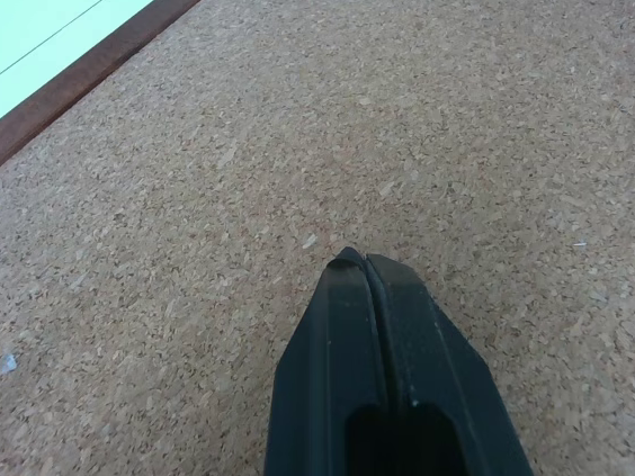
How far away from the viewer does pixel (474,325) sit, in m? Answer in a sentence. The estimated depth of pixel (474,325) from the camera is 0.095 m.
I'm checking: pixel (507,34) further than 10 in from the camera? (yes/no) no
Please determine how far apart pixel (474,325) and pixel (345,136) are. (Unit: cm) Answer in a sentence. The vector from pixel (474,325) to pixel (345,136) has a length of 6.6 cm.
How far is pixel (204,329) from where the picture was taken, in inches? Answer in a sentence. Pixel (204,329) appears at a camera distance of 4.1 in.
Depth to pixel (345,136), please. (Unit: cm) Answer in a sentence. Pixel (345,136) has a depth from the camera of 13.1 cm.
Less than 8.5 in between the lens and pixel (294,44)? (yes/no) yes
